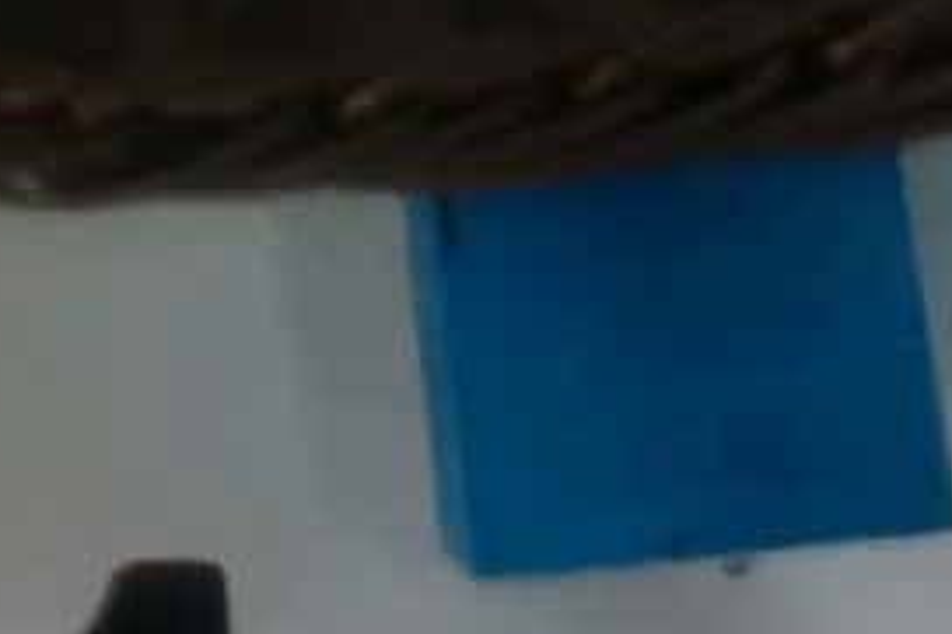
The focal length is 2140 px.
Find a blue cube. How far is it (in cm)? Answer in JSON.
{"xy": [680, 366], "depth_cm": 21.9}
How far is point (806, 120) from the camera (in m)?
0.212
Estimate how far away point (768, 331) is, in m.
0.219
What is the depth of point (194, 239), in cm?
27.0
